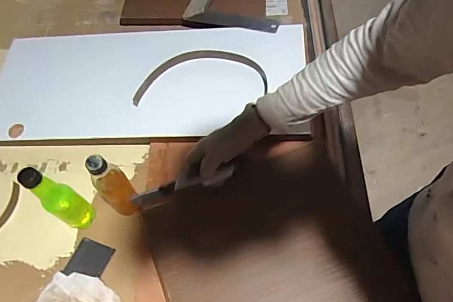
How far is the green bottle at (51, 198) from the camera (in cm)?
61.7
